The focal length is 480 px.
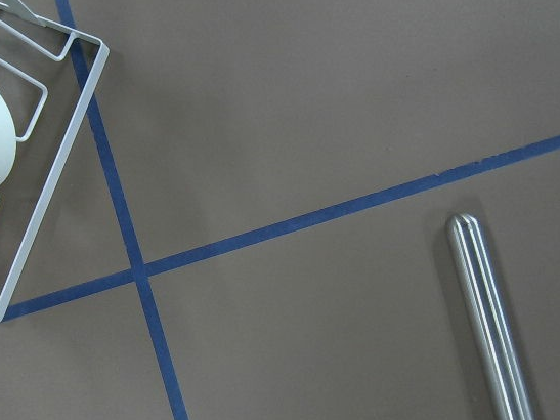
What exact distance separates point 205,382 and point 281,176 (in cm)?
16.1

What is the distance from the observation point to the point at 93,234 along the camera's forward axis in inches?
13.93

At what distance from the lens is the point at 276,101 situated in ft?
1.19

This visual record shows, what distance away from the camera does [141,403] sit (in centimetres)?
34.5

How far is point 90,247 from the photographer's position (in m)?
0.35

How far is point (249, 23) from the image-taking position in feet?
1.20

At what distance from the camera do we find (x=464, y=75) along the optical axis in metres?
0.36

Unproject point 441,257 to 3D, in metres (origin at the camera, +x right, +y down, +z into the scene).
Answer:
(0.119, 0.035, 0.355)

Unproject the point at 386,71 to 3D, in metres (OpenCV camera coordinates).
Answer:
(0.081, -0.105, 0.365)

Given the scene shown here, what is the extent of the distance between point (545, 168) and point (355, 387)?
215 mm

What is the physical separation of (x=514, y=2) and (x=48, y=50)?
0.36m

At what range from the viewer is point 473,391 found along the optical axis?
34.7 cm

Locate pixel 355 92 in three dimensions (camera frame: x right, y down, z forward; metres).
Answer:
(0.057, -0.089, 0.363)

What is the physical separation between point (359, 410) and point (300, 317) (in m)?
0.08

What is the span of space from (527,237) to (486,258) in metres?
0.04

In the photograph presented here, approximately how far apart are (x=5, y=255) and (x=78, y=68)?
152mm

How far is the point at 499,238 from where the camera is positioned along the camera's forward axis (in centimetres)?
35.6

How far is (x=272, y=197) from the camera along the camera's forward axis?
1.172 feet
